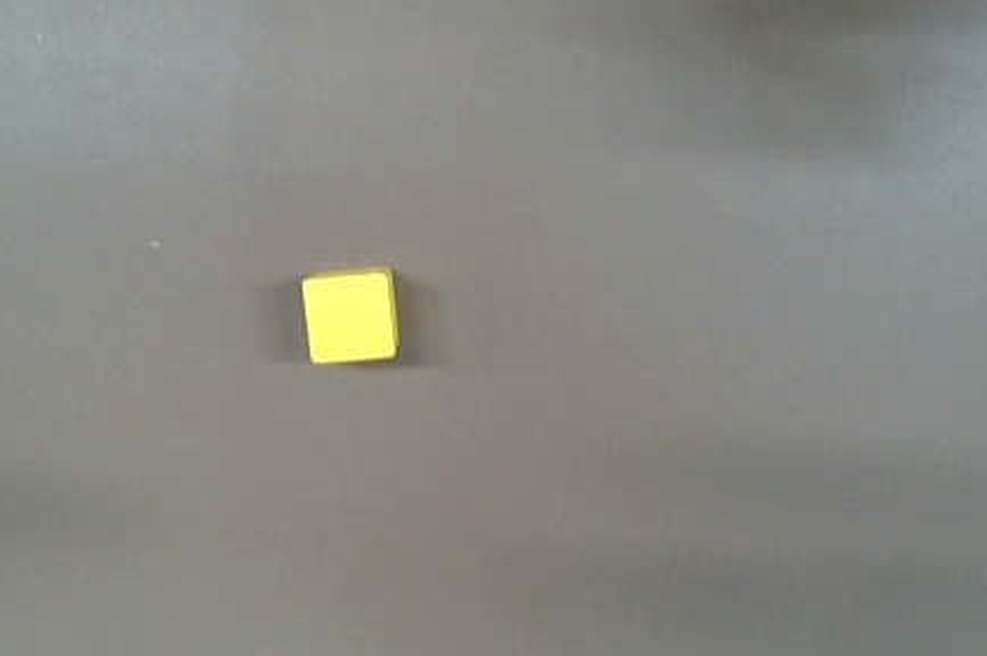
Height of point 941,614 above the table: 0.0 cm
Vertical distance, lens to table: 55.9 cm
